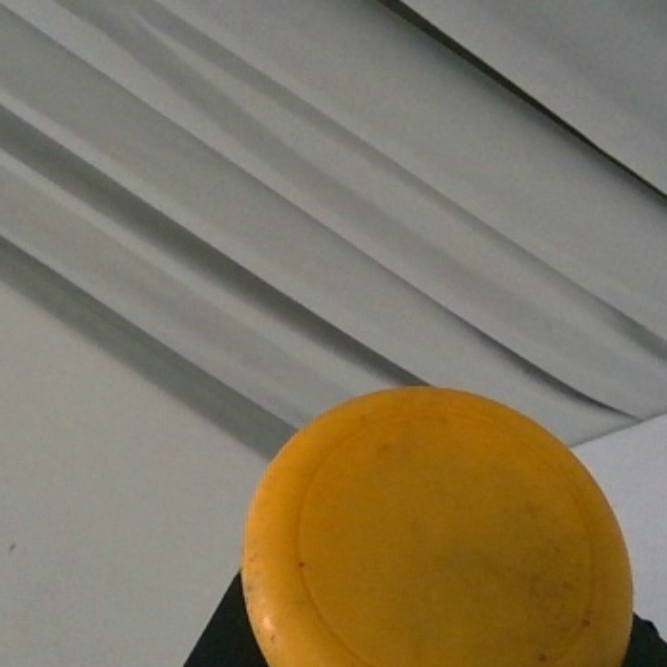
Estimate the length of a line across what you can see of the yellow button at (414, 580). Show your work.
Actual size ≈ 3.5 cm
Opposite edges: (243, 580), (629, 580)
Size in pixels = 629 − 243 = 386 px
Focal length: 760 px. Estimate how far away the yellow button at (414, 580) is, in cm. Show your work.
Distance from the camera = focal length × actual size ÷ size in pixels = 760 × 3.5 ÷ 386 = 6.9 cm
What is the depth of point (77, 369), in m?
0.926
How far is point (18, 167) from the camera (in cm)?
73.0
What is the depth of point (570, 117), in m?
0.421
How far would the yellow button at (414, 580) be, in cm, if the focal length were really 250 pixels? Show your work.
Distance from the camera = focal length × actual size ÷ size in pixels = 250 × 3.5 ÷ 386 = 2.3 cm
